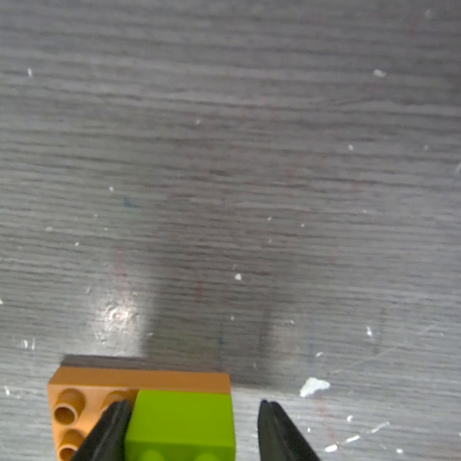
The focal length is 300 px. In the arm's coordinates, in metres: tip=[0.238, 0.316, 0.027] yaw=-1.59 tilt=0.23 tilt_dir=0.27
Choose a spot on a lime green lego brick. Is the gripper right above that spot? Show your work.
Lime green lego brick: pixel (181, 436)
Going straight down, the gripper lands at: (206, 415)
Offset right in the image ≈ -0.005 m
Offset up in the image ≈ 0.008 m (as if seen from straight overhead; perspective puts the point's pixel below the landing spot)
Image right, in the arm's axes = (cos(yaw), sin(yaw)) = (cos(-1.59), sin(-1.59)) = (-0.019, -1.000)
Image up, in the arm's axes = (-sin(yaw), cos(yaw)) = (1.000, -0.019)
Move = offset right × image right + offset up × image up = -0.005 × (-0.019, -1.000) + 0.008 × (1.000, -0.019) = (0.008, 0.005) m
New position = tip + move = (0.238, 0.316) + (0.008, 0.005) = (0.246, 0.321) m
Distance to move = √(0.008² + 0.005²) = 0.009 m
Lined up (within 0.02 m)? 0.009 < 0.02, so yes
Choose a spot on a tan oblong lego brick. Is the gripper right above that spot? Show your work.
Tan oblong lego brick: pixel (85, 390)
Going straight down, the gripper lands at: (206, 415)
Offset right in the image ≈ -0.040 m
Offset up in the image ≈ 0.004 m
Image right, in the arm's axes = (cos(yaw), sin(yaw)) = (cos(-1.59), sin(-1.59)) = (-0.019, -1.000)
Image up, in the arm's axes = (-sin(yaw), cos(yaw)) = (1.000, -0.019)
Move = offset right × image right + offset up × image up = -0.040 × (-0.019, -1.000) + 0.004 × (1.000, -0.019) = (0.005, 0.040) m
New position = tip + move = (0.238, 0.316) + (0.005, 0.040) = (0.243, 0.356) m
Distance to move = √(0.005² + 0.040²) = 0.040 m
Lined up (within 0.02 m)? 0.040 ≥ 0.02, so no
